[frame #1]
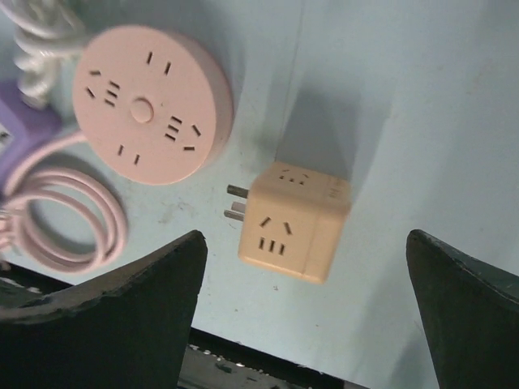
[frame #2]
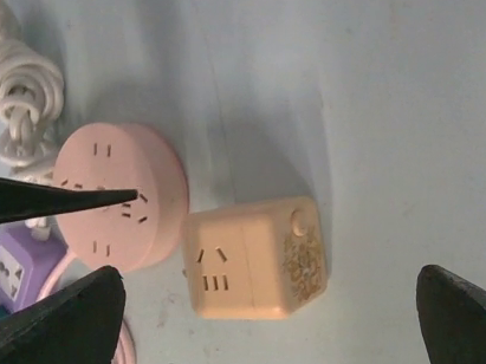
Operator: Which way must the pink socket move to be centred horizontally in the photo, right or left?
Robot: Right
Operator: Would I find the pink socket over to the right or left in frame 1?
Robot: Left
